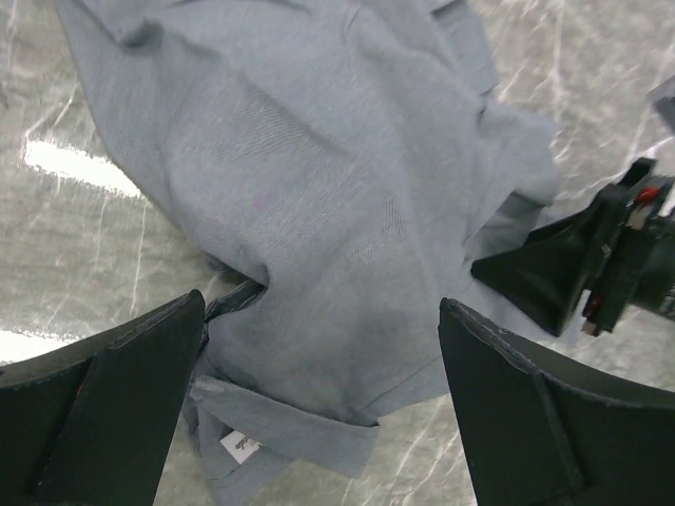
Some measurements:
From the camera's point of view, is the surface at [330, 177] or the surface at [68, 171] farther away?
surface at [68, 171]
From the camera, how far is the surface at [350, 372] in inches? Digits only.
8.1
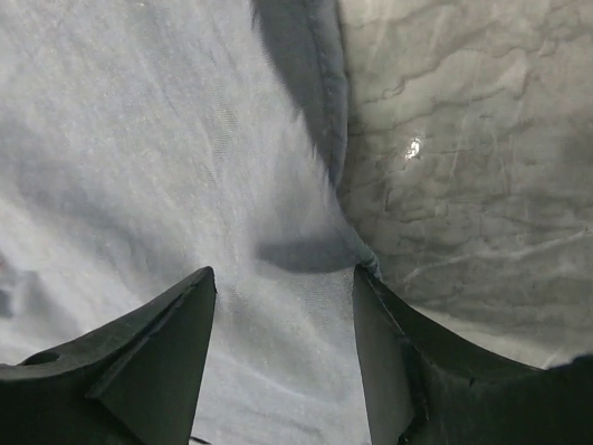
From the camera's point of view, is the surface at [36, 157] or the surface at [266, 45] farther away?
surface at [36, 157]
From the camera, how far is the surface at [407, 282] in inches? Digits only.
5.6
